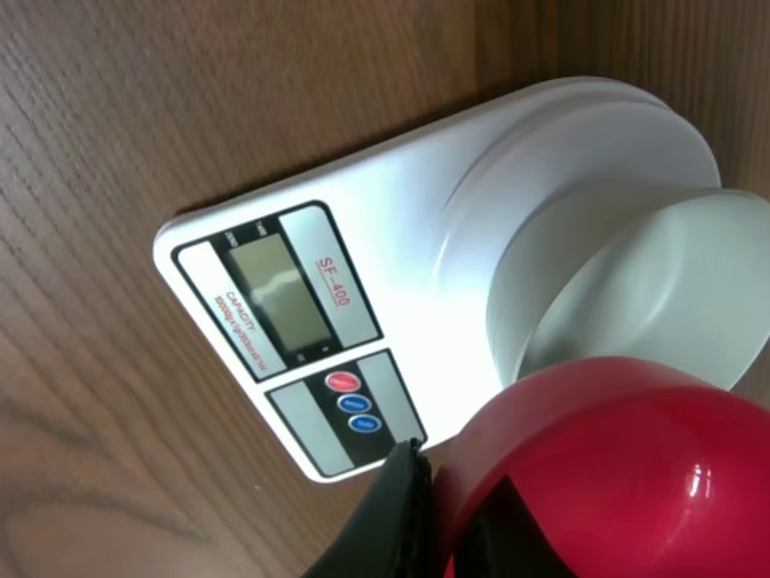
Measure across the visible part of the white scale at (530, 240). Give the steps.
Physical size ≈ 20.0 cm
Opposite edges: (206, 337), (768, 204)
Apparent size = √((768 − 206)² + (337 − 204)²) = 578 px
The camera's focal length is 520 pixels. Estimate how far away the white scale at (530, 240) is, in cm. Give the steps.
Depth = focal length × physical size ÷ apparent size = 520 × 20.0 ÷ 578 = 18.0 cm
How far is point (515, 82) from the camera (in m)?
0.204
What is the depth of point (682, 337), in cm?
23.2
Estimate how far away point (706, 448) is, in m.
0.101
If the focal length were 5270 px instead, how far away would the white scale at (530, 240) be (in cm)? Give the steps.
Depth = focal length × physical size ÷ apparent size = 5270 × 20.0 ÷ 578 = 182.4 cm
